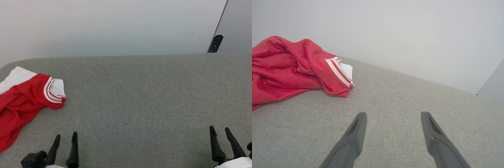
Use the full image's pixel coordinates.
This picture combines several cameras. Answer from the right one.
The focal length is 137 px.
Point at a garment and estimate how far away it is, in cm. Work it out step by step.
Pixel: (271, 75)
Edge pixels: (267, 38), (285, 99)
Size in the image = sqrt((285 - 267)^2 + (99 - 38)^2) = 64 px
True size ≈ 10.8 cm
Distance from the camera = focal length * true size / size in the image = 137 * 10.8 / 64 = 23.1 cm
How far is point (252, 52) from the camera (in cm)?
21.5
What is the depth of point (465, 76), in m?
0.73
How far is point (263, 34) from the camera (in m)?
0.53
